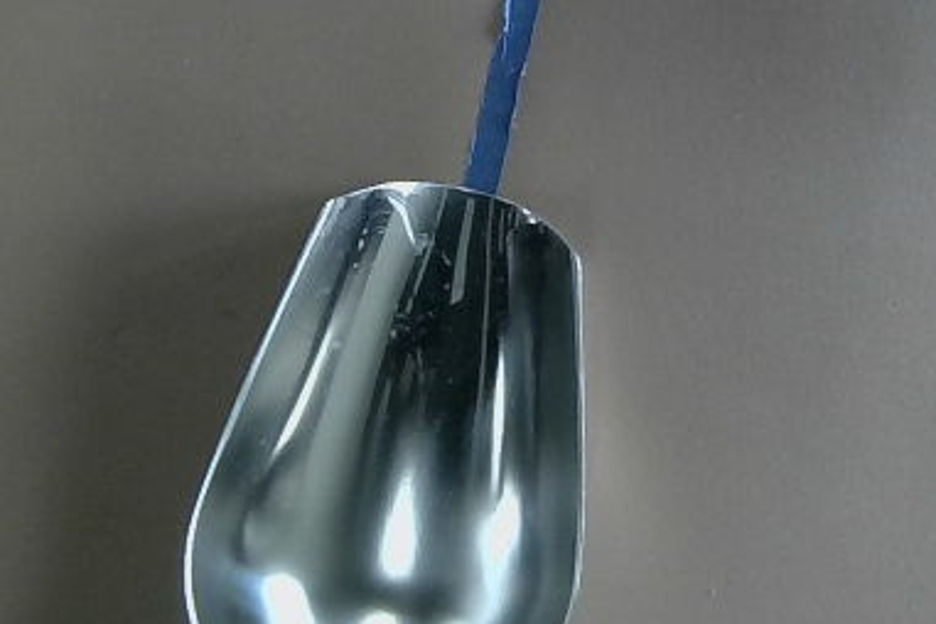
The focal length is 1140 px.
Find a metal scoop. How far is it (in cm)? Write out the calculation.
Position in the image: (391, 514)
Edges: (192, 524), (581, 524)
Apparent size = 581 - 192 = 389 px
Actual size ≈ 9.9 cm
Distance from the camera = focal length · actual size / apparent size = 1140 · 9.9 / 389 = 29.0 cm
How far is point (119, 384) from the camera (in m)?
0.33
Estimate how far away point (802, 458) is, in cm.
32.4
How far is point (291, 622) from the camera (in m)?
0.29
